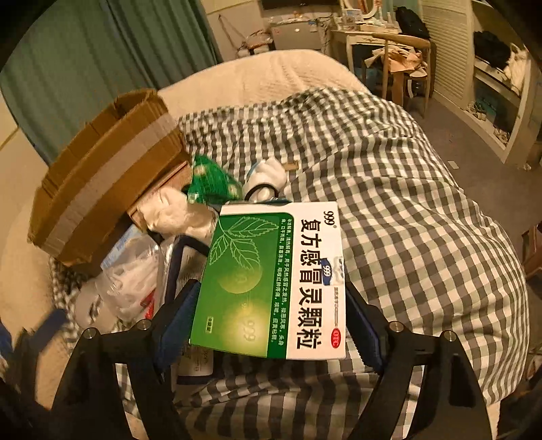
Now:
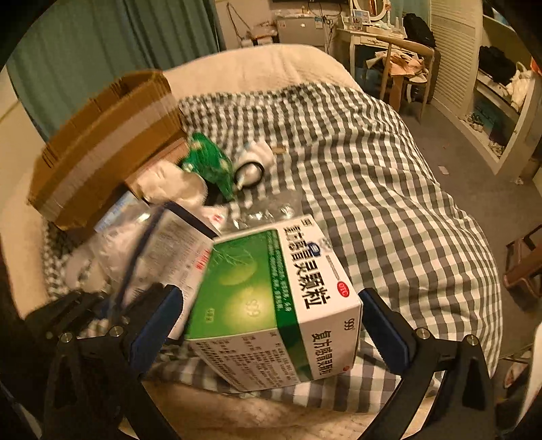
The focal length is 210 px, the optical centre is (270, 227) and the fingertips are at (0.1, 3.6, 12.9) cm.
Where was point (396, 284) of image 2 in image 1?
[430, 314]
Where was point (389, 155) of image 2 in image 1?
[409, 163]
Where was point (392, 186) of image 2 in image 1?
[417, 199]
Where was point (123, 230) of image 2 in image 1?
[129, 268]
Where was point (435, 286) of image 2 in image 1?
[469, 310]
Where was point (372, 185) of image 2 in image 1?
[396, 201]
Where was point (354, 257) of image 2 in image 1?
[384, 286]
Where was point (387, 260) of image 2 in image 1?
[420, 287]
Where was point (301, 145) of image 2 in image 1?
[314, 158]
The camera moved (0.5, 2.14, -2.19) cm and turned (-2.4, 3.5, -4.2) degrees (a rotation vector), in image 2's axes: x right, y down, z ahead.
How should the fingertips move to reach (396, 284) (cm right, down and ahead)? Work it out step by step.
Same point in image 1: (430, 314)
Lens distortion: too large to triangulate
Estimated depth ≈ 14.2 cm
Right of the camera ≈ 10.1 cm
Down from the camera ≈ 4.6 cm
From the fingertips = (right, down, depth) − fingertips = (10.1, 4.6, 14.2) − (0.1, 3.6, 12.9) = (10.0, 1.0, 1.3) cm
Between the fingers? no
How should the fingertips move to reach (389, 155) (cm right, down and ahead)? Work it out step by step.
Same point in image 1: (409, 163)
Lens distortion: too large to triangulate
Estimated depth ≈ 24.3 cm
Right of the camera ≈ 16.3 cm
Down from the camera ≈ -9.8 cm
From the fingertips = (right, down, depth) − fingertips = (16.3, -9.8, 24.3) − (0.1, 3.6, 12.9) = (16.2, -13.4, 11.4) cm
Between the fingers? no
